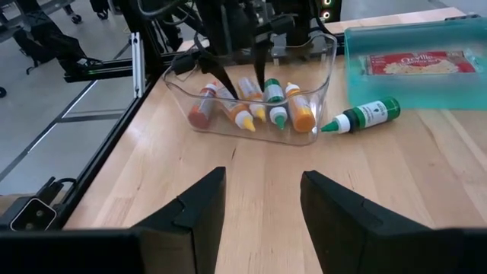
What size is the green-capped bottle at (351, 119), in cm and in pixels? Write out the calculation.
Actual span ≈ 12.2 cm
Endpoints: (320, 129), (400, 105)
Span in pixels = √((400 − 320)² + (129 − 105)²) = 84 px
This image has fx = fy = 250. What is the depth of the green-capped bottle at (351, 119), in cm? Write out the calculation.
Distance from the camera = focal length × actual span ÷ span in pixels = 250 × 12.2 ÷ 84 = 36.3 cm
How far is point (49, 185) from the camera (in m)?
0.35
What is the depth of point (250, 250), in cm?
27.8
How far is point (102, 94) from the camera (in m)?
2.40
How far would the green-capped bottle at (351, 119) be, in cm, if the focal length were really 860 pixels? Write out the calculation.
Distance from the camera = focal length × actual span ÷ span in pixels = 860 × 12.2 ÷ 84 = 124.9 cm
